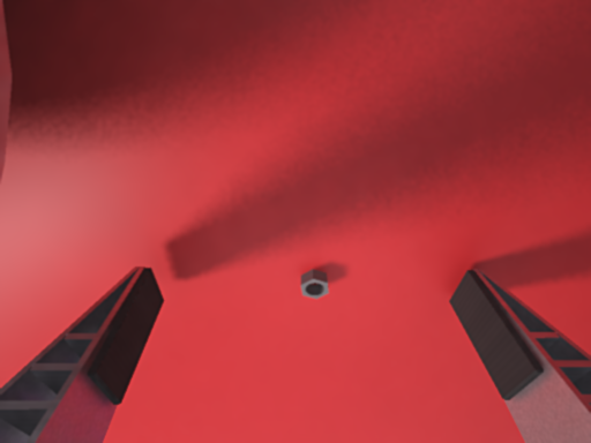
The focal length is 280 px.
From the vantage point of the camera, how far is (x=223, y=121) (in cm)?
7.1

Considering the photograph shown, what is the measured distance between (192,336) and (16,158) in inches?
3.65

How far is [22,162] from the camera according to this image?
79 mm

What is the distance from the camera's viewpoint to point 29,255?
0.101 meters

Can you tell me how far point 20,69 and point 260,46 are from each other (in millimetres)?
56

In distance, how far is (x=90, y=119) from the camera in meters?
0.072

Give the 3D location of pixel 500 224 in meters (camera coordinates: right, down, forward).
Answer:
(0.065, 0.001, 0.089)

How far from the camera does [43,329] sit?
12.9cm

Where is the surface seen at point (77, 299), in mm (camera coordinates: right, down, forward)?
(-89, 32, 116)

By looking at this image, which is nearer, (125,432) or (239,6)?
(239,6)

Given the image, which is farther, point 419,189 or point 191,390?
point 191,390

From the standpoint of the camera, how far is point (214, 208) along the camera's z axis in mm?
87

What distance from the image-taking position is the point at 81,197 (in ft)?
0.282

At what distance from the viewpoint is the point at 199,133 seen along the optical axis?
0.073 m

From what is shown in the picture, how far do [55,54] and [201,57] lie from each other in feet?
0.108

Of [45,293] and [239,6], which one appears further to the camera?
[45,293]

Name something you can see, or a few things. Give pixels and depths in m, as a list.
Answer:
- nut (314, 288): 0.106 m

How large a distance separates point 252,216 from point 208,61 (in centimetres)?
4.3
